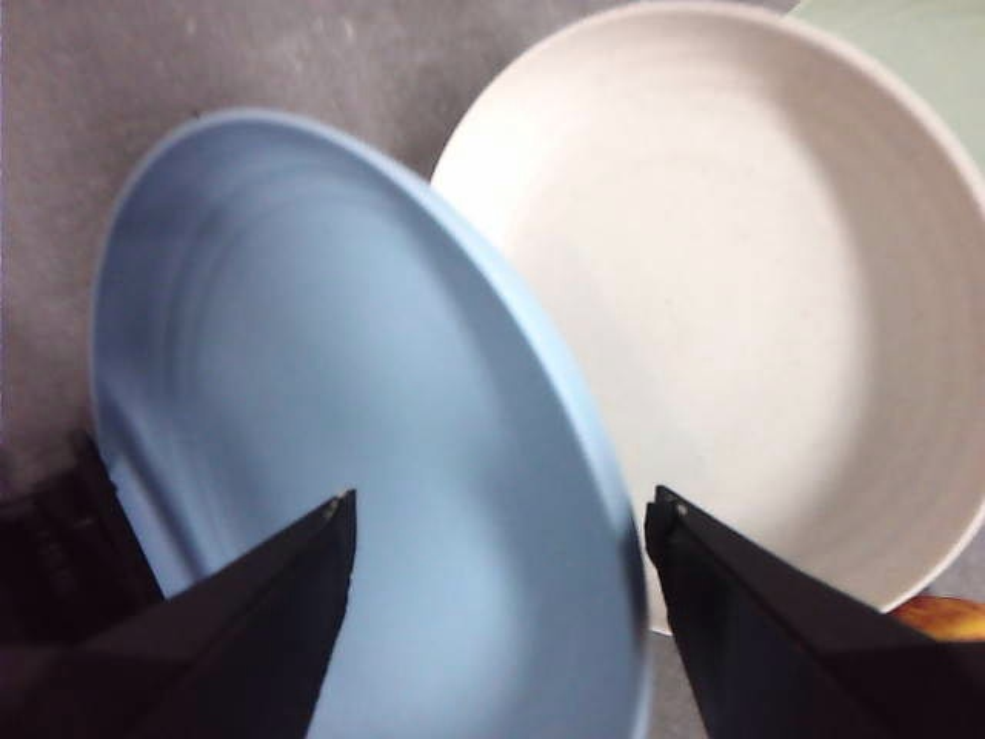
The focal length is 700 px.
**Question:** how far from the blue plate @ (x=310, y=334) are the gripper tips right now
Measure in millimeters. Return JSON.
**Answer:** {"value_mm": 86}

